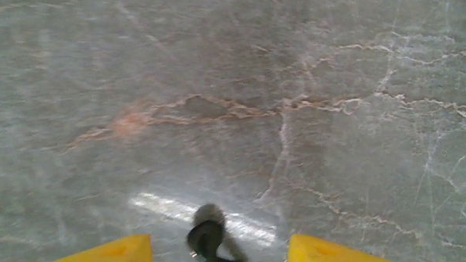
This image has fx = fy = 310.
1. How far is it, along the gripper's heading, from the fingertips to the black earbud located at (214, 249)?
Approximately 2.9 cm.
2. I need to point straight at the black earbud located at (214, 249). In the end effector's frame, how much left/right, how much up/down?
Left by 0.2 cm and down by 3.1 cm.
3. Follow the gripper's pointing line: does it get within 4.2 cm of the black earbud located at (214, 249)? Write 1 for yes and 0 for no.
1
